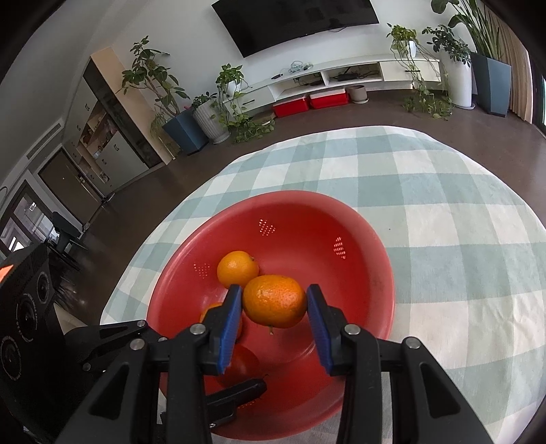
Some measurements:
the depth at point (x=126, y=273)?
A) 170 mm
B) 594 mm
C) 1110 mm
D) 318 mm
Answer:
D)
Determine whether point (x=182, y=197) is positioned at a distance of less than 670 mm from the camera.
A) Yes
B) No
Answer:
B)
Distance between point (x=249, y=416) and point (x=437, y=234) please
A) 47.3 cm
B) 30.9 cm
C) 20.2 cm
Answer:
C)
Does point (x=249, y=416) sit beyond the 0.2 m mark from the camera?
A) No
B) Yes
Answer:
A)
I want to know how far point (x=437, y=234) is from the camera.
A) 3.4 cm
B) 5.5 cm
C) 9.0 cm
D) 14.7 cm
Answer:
D)
